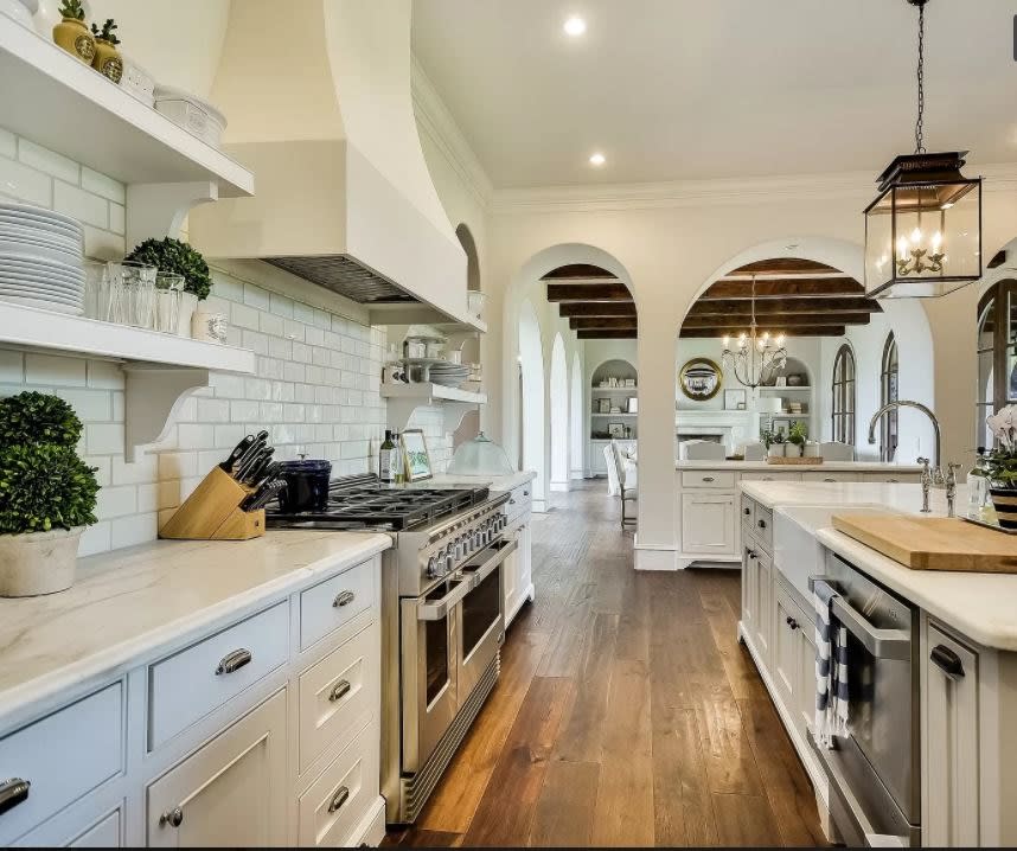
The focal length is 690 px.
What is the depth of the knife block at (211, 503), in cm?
185.2
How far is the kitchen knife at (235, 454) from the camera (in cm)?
194.0
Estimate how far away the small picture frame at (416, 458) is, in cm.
380.5
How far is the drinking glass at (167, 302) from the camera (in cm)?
152.2
